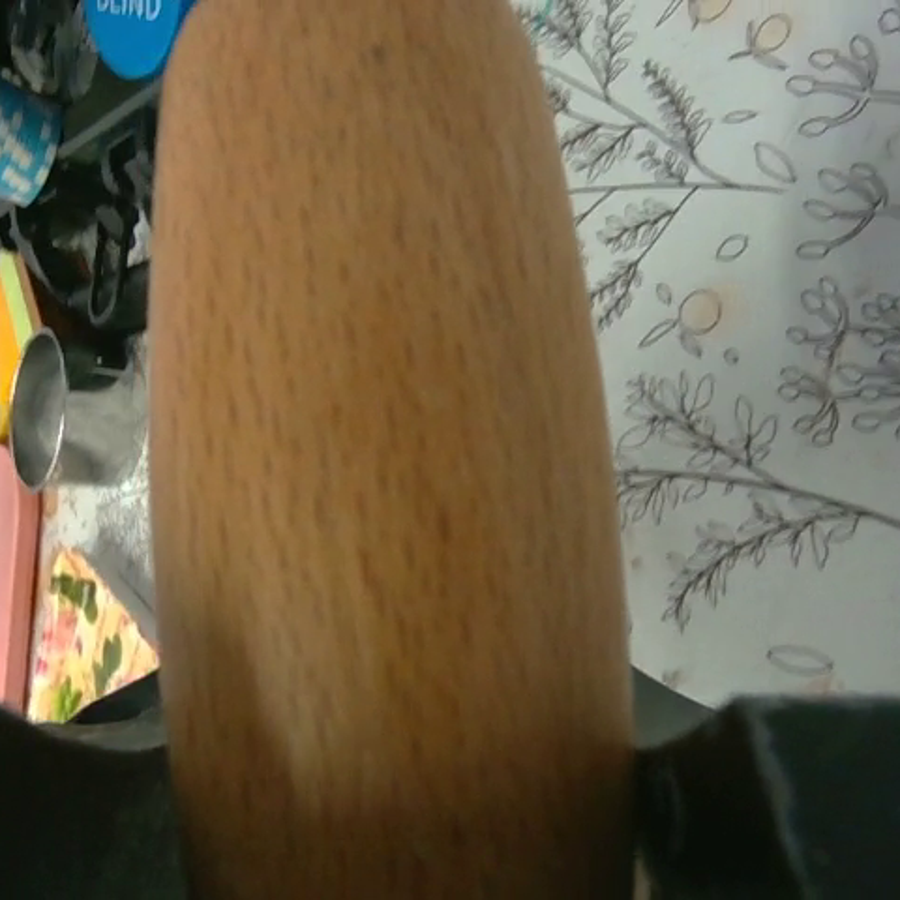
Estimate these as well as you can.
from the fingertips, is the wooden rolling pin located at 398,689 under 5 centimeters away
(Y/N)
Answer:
N.
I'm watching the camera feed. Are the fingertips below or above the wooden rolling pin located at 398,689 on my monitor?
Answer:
Above.
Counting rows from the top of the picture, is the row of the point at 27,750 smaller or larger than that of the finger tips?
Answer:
Larger.
